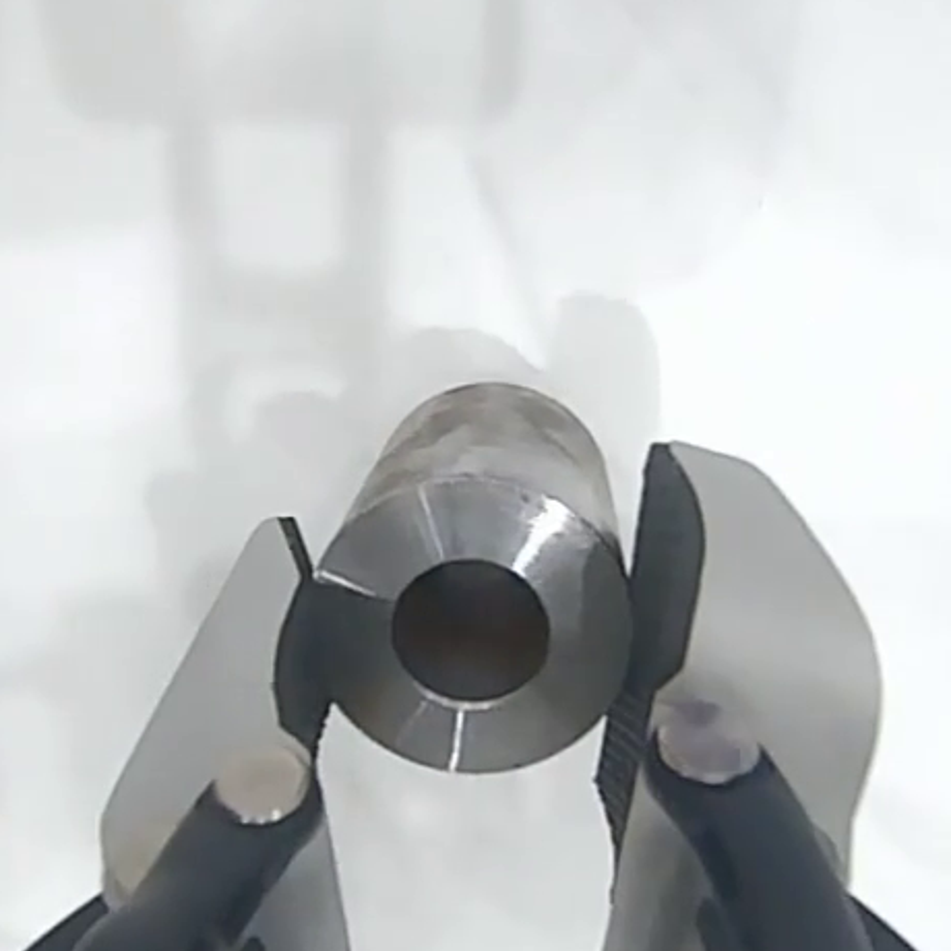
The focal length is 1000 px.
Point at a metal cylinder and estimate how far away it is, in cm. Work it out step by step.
Pixel: (472, 623)
Opposite edges: (319, 607), (618, 554)
Span in the image = √((618 − 319)² + (607 − 554)²) = 304 px
Real span ≈ 3.2 cm
Distance from the camera = focal length × real span / span in the image = 1000 × 3.2 / 304 = 10.5 cm
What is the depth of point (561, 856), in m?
0.188
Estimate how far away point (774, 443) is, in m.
0.157
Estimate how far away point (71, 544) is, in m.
0.166
